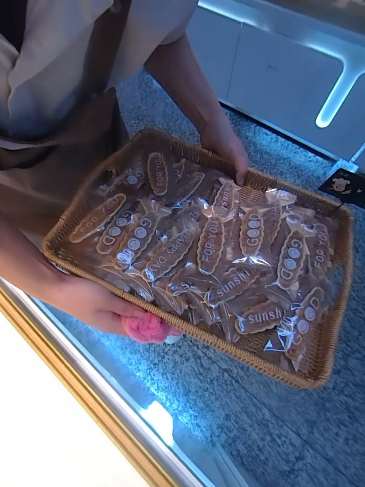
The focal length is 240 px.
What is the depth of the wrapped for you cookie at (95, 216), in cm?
36.1
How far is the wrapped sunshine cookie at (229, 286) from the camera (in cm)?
31.9
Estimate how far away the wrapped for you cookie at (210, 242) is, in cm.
34.4
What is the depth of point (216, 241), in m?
0.34
